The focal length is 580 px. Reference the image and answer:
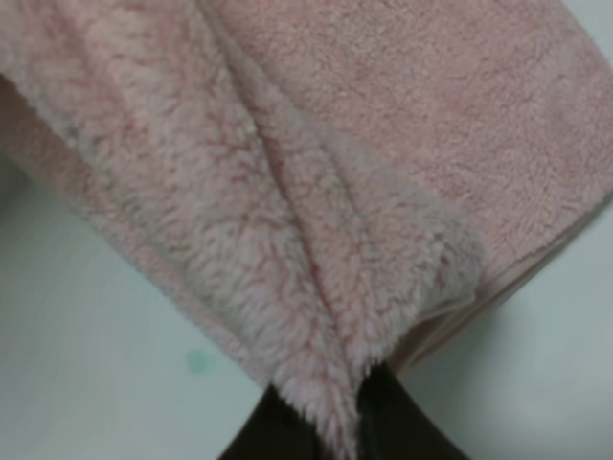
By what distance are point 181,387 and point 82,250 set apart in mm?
58

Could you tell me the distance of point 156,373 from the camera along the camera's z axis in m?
0.202

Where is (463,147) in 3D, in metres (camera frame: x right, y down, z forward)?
(0.051, -0.028, 0.193)

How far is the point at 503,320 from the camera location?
0.200 m

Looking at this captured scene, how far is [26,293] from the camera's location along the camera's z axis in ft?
0.662

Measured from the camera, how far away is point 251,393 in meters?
0.206

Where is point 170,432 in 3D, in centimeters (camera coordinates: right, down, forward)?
(-4.8, 6.9, 20.3)

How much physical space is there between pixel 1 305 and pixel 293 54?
0.429 ft

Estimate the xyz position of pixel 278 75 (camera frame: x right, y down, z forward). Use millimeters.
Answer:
(-10, -51, 192)

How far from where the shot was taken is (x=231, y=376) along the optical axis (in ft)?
0.671

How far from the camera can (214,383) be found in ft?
0.670

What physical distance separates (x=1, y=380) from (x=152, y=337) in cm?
5.6

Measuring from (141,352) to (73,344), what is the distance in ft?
0.077

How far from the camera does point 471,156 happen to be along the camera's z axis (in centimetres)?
19.2

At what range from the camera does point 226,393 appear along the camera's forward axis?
0.204 metres

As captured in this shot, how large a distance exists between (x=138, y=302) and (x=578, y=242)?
0.151 metres

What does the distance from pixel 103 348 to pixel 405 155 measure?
4.80 inches

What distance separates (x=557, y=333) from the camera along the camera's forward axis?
0.200 m
